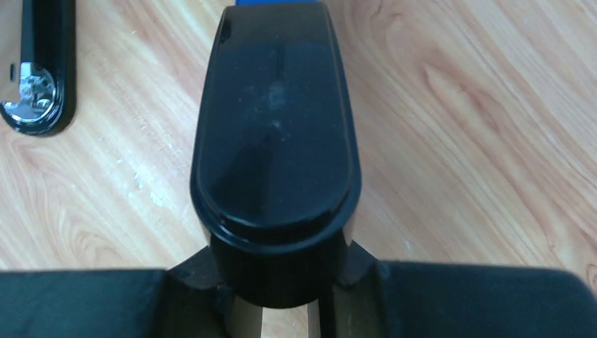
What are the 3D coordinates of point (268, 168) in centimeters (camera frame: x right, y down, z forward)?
(-0.5, 0.0, 5.3)

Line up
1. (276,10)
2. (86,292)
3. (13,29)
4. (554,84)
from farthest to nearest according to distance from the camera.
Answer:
(554,84), (13,29), (276,10), (86,292)

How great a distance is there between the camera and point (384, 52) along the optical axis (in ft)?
0.548

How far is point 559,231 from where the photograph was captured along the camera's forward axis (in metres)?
0.169

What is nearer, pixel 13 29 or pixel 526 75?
pixel 13 29

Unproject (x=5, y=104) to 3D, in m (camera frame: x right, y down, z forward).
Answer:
(-0.142, -0.031, 0.158)

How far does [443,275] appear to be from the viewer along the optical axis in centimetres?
3.4

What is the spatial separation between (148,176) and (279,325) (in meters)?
0.101

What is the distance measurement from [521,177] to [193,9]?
0.592 ft

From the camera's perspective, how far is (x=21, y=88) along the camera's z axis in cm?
15.6

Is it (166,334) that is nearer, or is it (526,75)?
(166,334)

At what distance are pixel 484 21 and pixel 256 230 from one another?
0.170 meters

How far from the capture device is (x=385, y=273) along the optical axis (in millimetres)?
36

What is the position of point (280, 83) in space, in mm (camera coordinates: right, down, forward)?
(-3, -16, 62)

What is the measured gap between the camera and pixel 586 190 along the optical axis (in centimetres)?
16.8

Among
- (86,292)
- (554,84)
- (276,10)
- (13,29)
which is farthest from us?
(554,84)

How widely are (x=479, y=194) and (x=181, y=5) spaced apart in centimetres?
17.4

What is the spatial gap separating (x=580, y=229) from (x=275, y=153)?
0.183 m

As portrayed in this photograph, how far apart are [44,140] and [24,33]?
0.052 meters

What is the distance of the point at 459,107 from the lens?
16.7cm

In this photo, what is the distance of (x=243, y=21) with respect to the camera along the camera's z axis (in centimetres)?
7.6

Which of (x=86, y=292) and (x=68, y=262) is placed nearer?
(x=86, y=292)

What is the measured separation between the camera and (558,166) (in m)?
0.168
